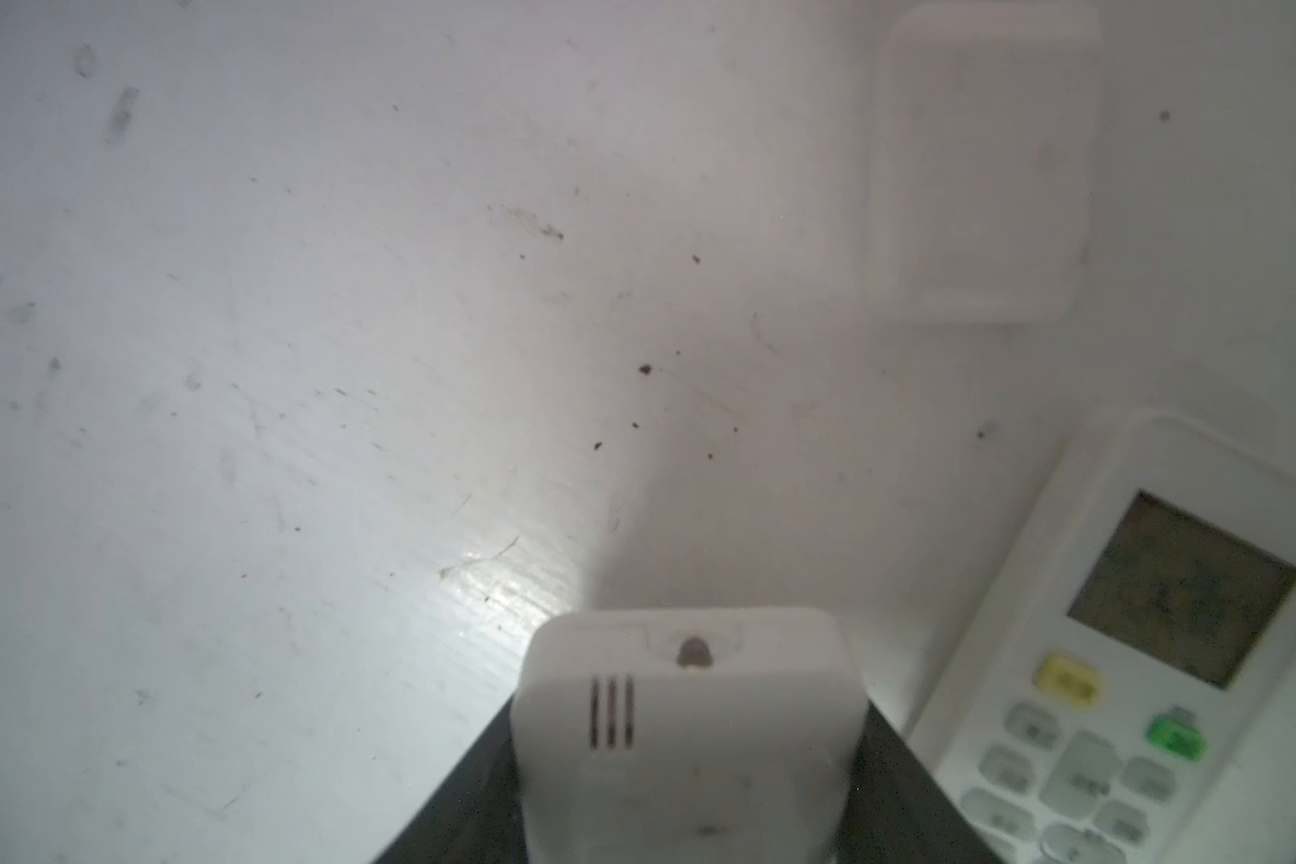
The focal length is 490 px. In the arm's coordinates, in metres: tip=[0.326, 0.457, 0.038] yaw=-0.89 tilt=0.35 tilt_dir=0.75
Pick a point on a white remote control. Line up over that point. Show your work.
White remote control: at (685, 718)
Going straight down, the gripper lands at: (683, 702)
Gap right in the image: about 0.001 m
Gap up in the image: about 0.014 m (as if seen from straight overhead; perspective puts the point's pixel below the landing spot)
Image right, in the arm's axes = (cos(yaw), sin(yaw)) = (cos(-0.89), sin(-0.89)) = (0.629, -0.777)
Image up, in the arm's axes = (-sin(yaw), cos(yaw)) = (0.777, 0.629)
Move = gap right * image right + gap up * image up = 0.001 * (0.629, -0.777) + 0.014 * (0.777, 0.629) = (0.012, 0.008) m
New position = tip + move = (0.326, 0.457) + (0.012, 0.008) = (0.338, 0.465) m
Length of the move = sqrt(0.012^2 + 0.008^2) = 0.014 m
Already lined up (within 0.02 m)? 0.014 < 0.02, so yes
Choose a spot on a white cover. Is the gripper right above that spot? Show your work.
White cover: at (980, 164)
Going straight down, the gripper lands at: (683, 702)
Gap right in the image: about 0.054 m
Gap up in the image: about 0.095 m
Image right, in the arm's axes = (cos(yaw), sin(yaw)) = (cos(-0.89), sin(-0.89)) = (0.629, -0.777)
Image up, in the arm's axes = (-sin(yaw), cos(yaw)) = (0.777, 0.629)
Move = gap right * image right + gap up * image up = 0.054 * (0.629, -0.777) + 0.095 * (0.777, 0.629) = (0.108, 0.018) m
New position = tip + move = (0.326, 0.457) + (0.108, 0.018) = (0.434, 0.475) m
Length of the move = sqrt(0.108^2 + 0.018^2) = 0.109 m
Lined up (within 0.02 m)? 0.109 >= 0.02, so no
